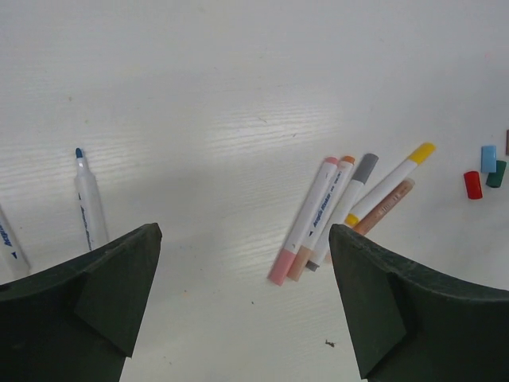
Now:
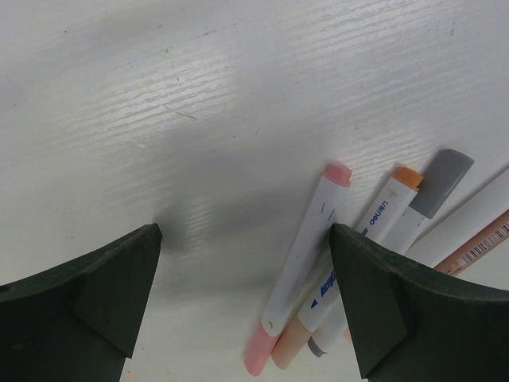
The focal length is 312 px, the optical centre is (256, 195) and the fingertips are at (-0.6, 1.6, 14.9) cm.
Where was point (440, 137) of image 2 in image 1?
[366, 146]
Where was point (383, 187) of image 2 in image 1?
[339, 164]
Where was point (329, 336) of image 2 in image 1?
[319, 253]
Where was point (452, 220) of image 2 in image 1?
[376, 189]
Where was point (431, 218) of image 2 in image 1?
[365, 184]
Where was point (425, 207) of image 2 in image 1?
[361, 178]
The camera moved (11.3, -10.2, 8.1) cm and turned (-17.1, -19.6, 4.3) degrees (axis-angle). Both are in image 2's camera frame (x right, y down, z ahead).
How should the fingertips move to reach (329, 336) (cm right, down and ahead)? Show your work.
Same point in image 1: (319, 253)
Lens distortion: small
Corrected for the turn = (319, 253) rotated by (17.1, 19.6, -4.3) degrees = (444, 150)
Parallax in y = 150 − 336 = -186 px
Pixels from centre = 150 − 195 = -45 px
Depth = (focal length × move down − pixels from centre × move ahead) / parallax = (312 × (-10.2) − (-45) × 8.1) / (-186) = (-3182.4 − (-364.5)) / (-186) = -2817.9 / (-186) = 15.2 cm
Right of the camera = (x − centre x) × depth / focal length = (329 − 256) × 15.2 / 312 = 3.6 cm
Down from the camera = (y − centre y) × depth / focal length = (336 − 195) × 15.2 / 312 = 6.9 cm
From the fingertips = (right, down, depth) − fingertips = (3.6, 6.9, 15.2) − (-0.6, 1.6, 14.9) = (4.2, 5.3, 0.3) cm
Is that point where the fingertips would close? no
